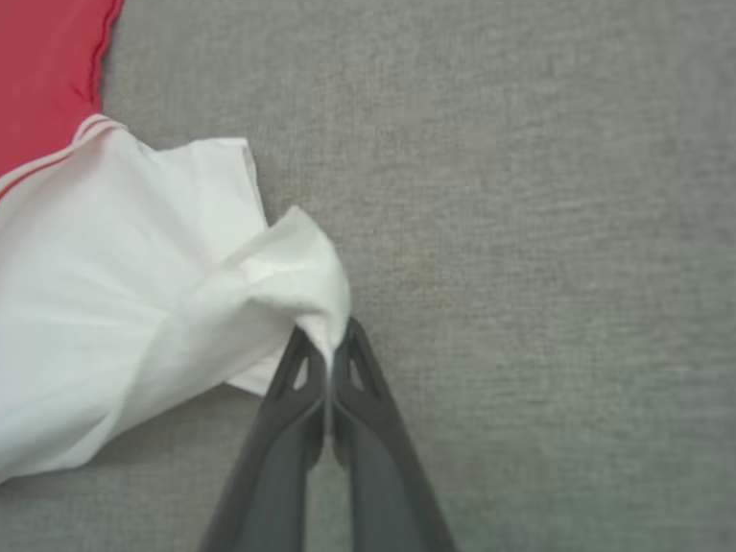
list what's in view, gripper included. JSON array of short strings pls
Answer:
["white fabric", "red fabric", "dark gripper fingers", "grey woven-looking surface"]
More than 20 centimetres between the camera and the point at column 509, row 354?
Answer:
nope
What depth does the camera see the point @ column 101, row 268 at? No need to be exact. Say it as you would aloud.
Answer:
thirteen centimetres
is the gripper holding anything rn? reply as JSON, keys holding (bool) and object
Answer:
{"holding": true, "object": "white fabric, pinched between the fingertips"}
How far does the point at column 140, row 316 lie from the point of view of this shot? No need to be exact. Say it as you would aloud.
Answer:
twelve centimetres
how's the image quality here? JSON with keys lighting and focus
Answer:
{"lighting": "even, no harsh shadows", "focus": "somewhat soft, gripper fingers blurry"}
